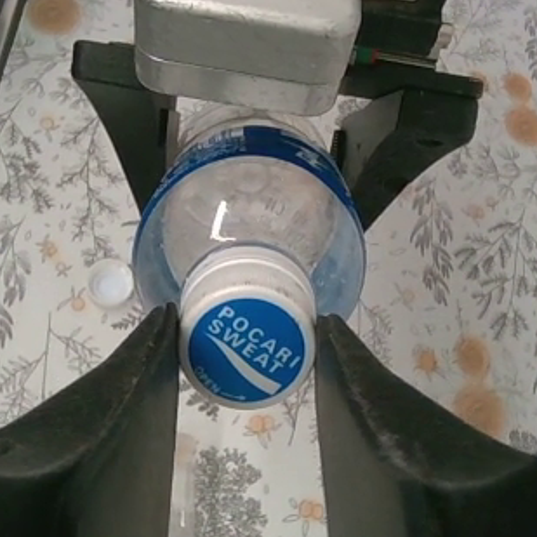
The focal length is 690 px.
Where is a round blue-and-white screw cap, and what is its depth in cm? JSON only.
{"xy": [245, 348], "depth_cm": 14.0}
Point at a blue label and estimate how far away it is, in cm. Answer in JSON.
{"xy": [265, 141], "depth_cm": 18.1}
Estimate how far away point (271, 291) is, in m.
0.14
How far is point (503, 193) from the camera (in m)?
0.57
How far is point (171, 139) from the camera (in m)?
0.22
